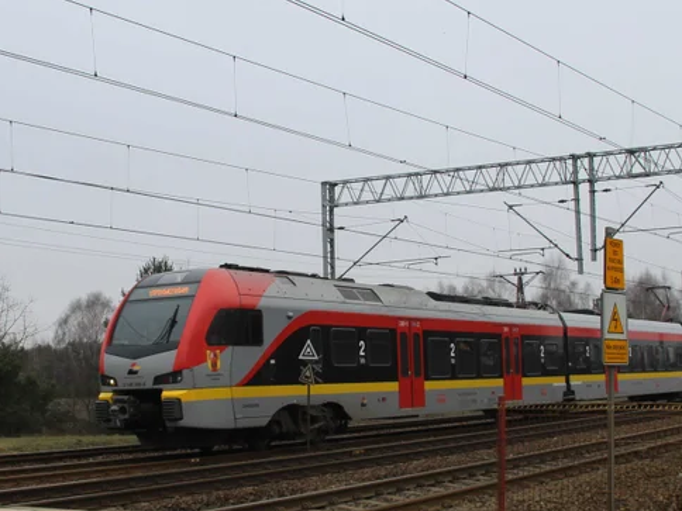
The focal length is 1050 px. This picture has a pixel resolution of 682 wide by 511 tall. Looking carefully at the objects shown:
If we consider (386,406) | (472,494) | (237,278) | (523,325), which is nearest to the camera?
(472,494)

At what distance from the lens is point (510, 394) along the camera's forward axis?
90.2 feet

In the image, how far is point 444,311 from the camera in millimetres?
24671

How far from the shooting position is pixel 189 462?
58.5 feet

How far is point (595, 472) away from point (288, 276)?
719 cm

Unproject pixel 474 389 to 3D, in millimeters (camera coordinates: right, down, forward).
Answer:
(3245, 3285, 25527)

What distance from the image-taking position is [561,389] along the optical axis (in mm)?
30158

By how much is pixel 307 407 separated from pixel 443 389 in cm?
493

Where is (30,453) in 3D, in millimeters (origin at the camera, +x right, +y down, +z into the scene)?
(-6139, 3924, 20179)

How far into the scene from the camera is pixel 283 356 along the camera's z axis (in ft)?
63.9

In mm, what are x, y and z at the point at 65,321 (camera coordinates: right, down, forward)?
(-20739, 4998, 77728)

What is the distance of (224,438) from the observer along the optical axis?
65.4 ft

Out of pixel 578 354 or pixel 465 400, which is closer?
pixel 465 400

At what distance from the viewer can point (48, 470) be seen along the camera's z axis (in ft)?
55.1

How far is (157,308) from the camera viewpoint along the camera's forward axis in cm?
1882

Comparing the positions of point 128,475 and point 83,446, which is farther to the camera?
point 83,446

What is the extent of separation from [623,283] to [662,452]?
10.3 meters

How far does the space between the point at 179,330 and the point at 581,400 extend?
54.7 feet

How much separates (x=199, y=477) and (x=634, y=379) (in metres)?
23.5

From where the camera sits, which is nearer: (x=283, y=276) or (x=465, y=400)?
(x=283, y=276)

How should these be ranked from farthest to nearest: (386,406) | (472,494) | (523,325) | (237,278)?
(523,325), (386,406), (237,278), (472,494)

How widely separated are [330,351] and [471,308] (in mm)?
6357

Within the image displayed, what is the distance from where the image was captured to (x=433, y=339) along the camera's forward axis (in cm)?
2396
